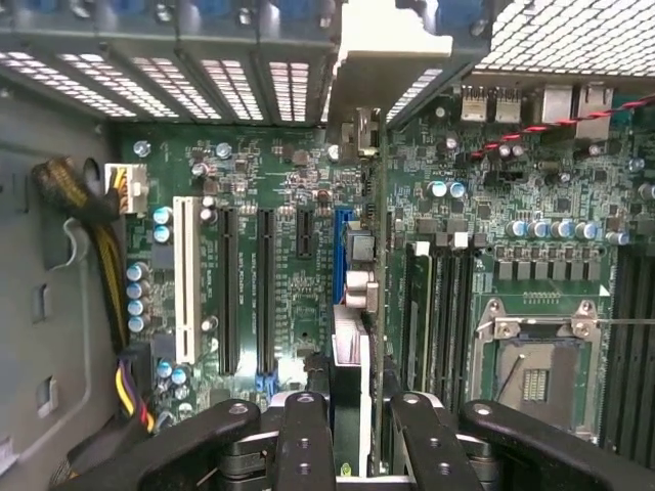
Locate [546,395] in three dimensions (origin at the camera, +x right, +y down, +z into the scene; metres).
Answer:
(0.129, 0.085, 0.235)

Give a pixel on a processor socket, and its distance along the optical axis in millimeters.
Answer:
(537, 359), 231 millimeters

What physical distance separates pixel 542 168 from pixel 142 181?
0.214m

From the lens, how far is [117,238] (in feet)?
0.661

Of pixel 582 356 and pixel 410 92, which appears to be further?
pixel 582 356

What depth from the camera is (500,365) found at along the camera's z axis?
0.230 metres

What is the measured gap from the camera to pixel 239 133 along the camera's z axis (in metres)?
0.211

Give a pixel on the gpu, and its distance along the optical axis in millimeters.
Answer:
(355,353), 124 millimeters

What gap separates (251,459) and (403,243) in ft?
0.493

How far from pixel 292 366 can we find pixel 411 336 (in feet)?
0.223

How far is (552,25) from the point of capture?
5.24 inches

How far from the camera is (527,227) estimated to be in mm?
224

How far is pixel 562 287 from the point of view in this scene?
23.0cm

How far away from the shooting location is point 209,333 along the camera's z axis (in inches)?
8.62

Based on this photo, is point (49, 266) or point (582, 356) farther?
point (582, 356)

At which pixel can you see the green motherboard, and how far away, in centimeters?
(287, 185), 21.5 centimeters

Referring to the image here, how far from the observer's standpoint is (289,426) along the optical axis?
92 millimetres

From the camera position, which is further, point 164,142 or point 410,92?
point 164,142

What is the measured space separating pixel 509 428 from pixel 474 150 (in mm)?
146

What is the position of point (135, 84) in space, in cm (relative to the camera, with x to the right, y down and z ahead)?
(-6.8, -5.9, 14.2)
